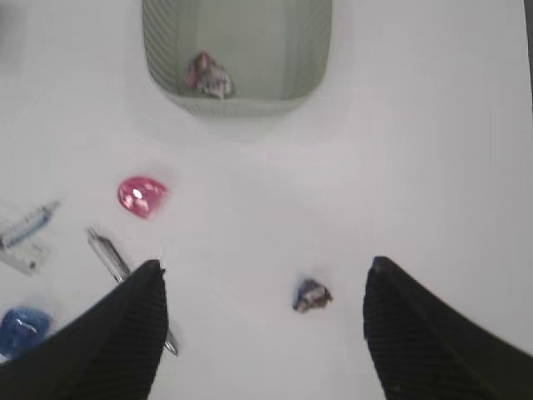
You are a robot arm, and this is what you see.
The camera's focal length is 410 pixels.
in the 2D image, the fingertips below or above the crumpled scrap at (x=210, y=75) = Below.
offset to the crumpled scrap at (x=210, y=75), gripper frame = Left 0.048 m, then up 0.003 m, then forward 0.319 m.
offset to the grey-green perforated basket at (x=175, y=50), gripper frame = Left 0.083 m, then up 0.025 m, then forward 0.333 m.
